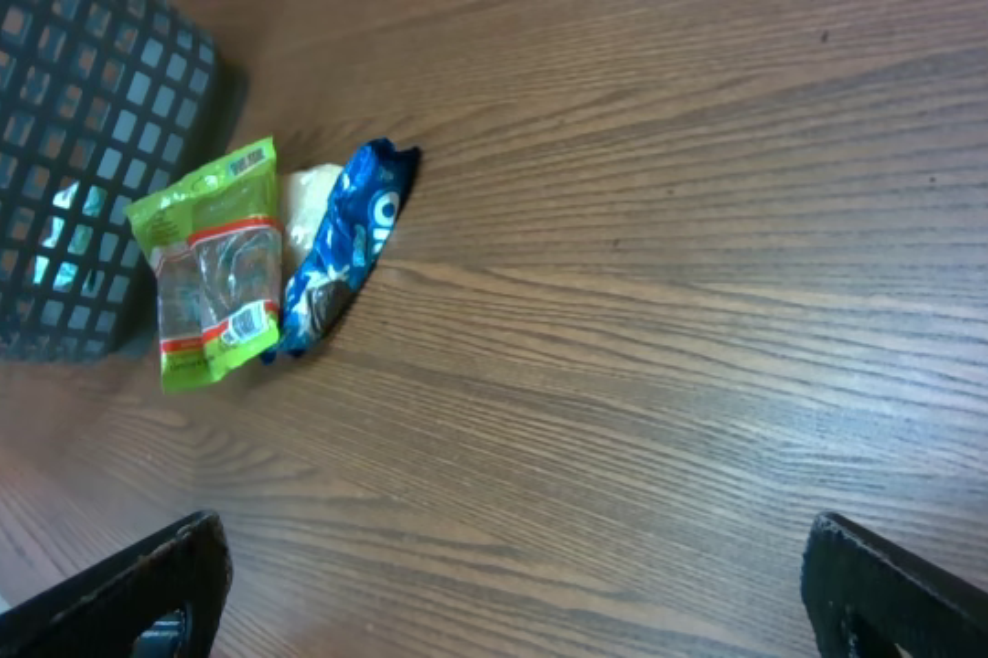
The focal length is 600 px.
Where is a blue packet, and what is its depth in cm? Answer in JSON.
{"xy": [374, 185], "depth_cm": 42.5}
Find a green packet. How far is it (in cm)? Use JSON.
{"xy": [207, 227], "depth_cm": 46.2}
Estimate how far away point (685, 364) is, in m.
0.311
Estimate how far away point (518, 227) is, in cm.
39.0
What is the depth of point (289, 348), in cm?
44.5
